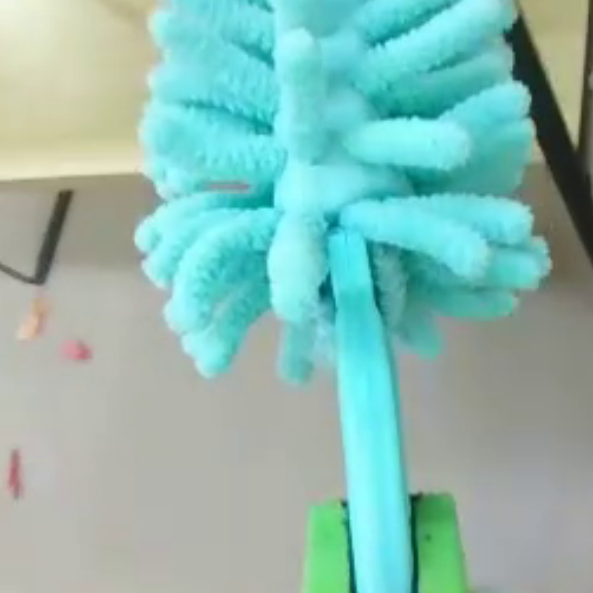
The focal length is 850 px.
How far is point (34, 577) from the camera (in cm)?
49.8
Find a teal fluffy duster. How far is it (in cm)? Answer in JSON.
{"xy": [339, 90], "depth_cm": 15.3}
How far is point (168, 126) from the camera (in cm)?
16.0
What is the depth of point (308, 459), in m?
0.451
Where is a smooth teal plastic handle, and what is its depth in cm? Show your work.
Position in the image: (379, 516)
Endpoints: (349, 540), (413, 535)
Span in the image = √((413 − 349)² + (540 − 535)²) = 64 px
Actual span ≈ 1.0 cm
Depth = focal length × actual span ÷ span in the image = 850 × 1.0 ÷ 64 = 13.3 cm
